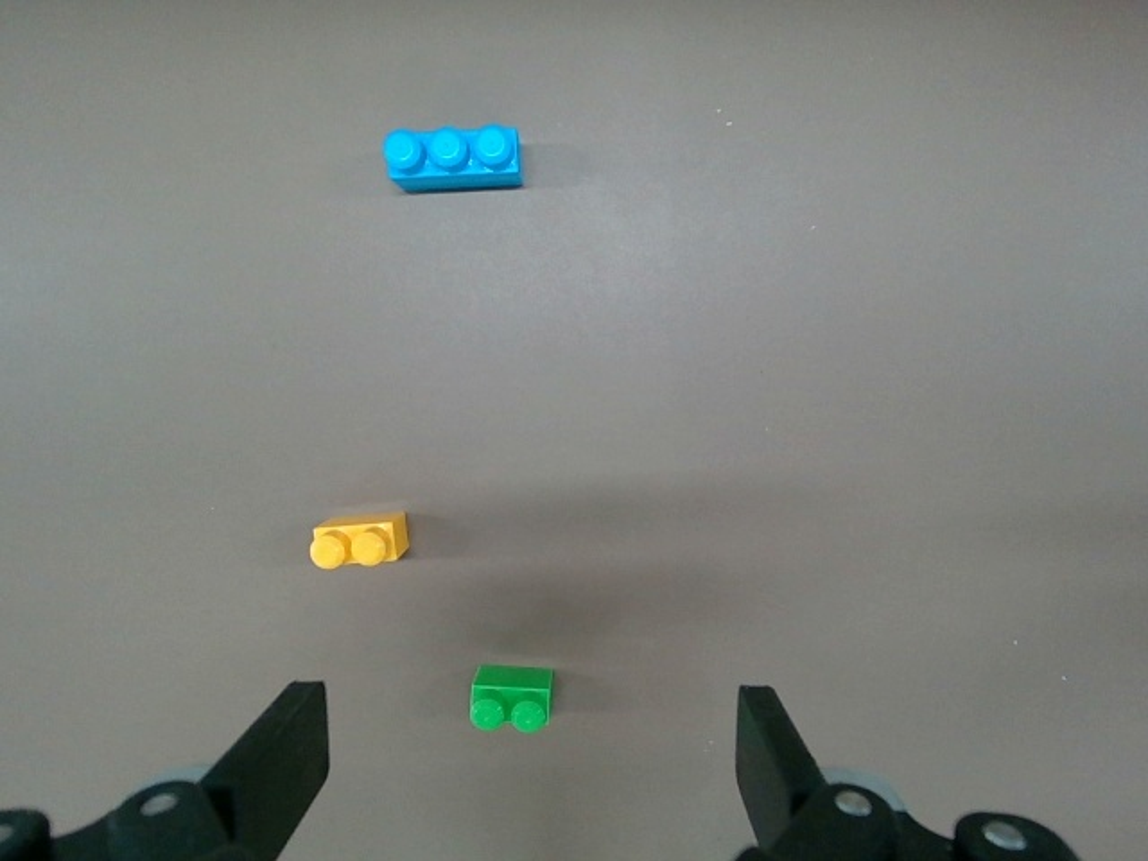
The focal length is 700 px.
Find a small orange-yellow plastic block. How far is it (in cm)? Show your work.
Location: (368, 539)
Edge pixels: (356, 517), (361, 564)
Size in the image = √((361 - 356)² + (564 - 517)²) = 47 px
Real size ≈ 3.8 cm
Distance from the camera = focal length · real size / size in the image = 700 · 3.8 / 47 = 56.6 cm
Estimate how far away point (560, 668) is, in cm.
58.9
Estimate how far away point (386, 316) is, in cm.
55.2
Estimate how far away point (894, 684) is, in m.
0.586
